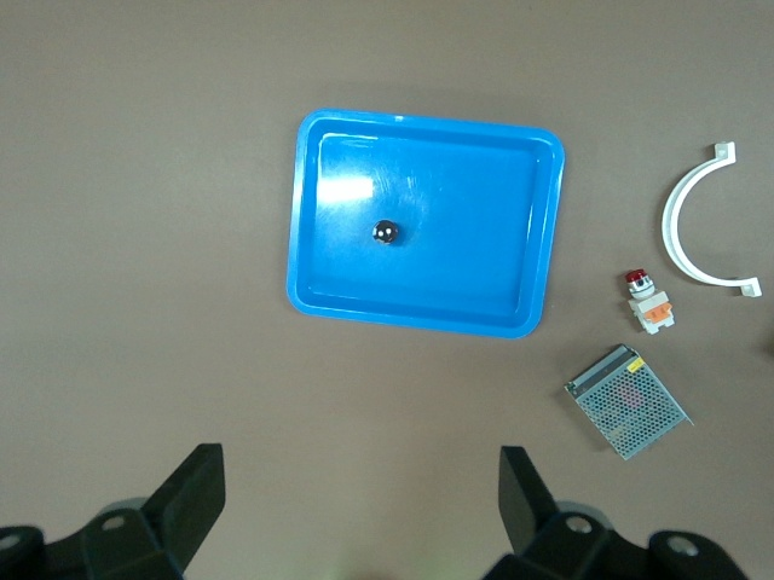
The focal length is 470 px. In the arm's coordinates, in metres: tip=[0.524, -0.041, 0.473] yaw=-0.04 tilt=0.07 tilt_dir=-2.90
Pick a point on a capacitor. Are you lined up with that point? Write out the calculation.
Capacitor: at (387, 230)
Where the gripper would land: (405, 303)
Error right in the image ~ -0.019 m
Error up in the image ~ 0.097 m
Image right, in the arm's axes = (cos(yaw), sin(yaw)) = (cos(-0.04), sin(-0.04)) = (0.999, -0.040)
Image up, in the arm's axes = (-sin(yaw), cos(yaw)) = (0.040, 0.999)
Move = error right * image right + error up * image up = -0.019 * (0.999, -0.040) + 0.097 * (0.040, 0.999) = (-0.015, 0.098) m
Target = tip + move = (0.524, -0.041) + (-0.015, 0.098) = (0.509, 0.057) m
Length of the move = sqrt((-0.015)**2 + 0.098**2) = 0.099 m
Lined up (within 0.02 m)? 0.099 >= 0.02, so no
